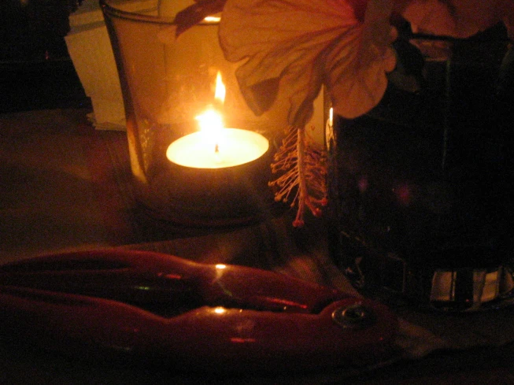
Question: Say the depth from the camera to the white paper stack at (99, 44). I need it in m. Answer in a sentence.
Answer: The range from the camera to the white paper stack at (99, 44) is 0.434 m.

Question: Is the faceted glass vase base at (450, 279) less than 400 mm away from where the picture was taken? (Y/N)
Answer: Y

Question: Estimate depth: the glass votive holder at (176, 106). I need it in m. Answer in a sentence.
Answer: The z-distance from the camera to the glass votive holder at (176, 106) is 0.367 m.

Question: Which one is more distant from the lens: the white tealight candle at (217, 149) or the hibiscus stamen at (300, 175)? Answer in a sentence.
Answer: Of the pair the white tealight candle at (217, 149) and the hibiscus stamen at (300, 175), the one farther out is the white tealight candle.

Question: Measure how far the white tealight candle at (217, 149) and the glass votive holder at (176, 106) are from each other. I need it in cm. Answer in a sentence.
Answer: Taking depth into account, the white tealight candle at (217, 149) and the glass votive holder at (176, 106) are 2.2 cm apart.

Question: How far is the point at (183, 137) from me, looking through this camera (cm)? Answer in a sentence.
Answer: Seen from the camera, the point at (183, 137) lies at a depth of 37.5 cm.

